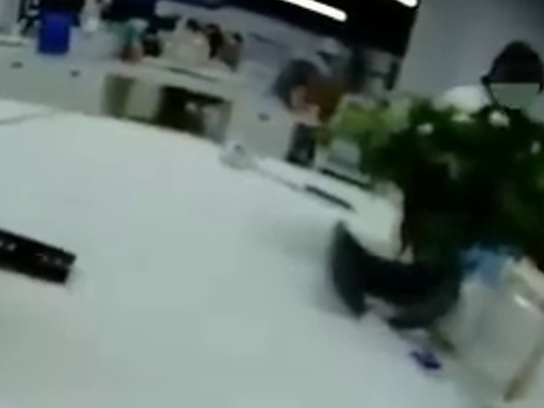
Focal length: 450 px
Measured from the camera, the spot at <96, 339> is 317 millimetres away.
Seen from the camera, the spot at <464, 337> lies at a depth of 482 millimetres.
Looking at the spot at <449, 362> and the spot at <242, 231>, what sits nearer the lens is the spot at <449, 362>.
The range from the camera to the spot at <257, 17> is 3977 millimetres.
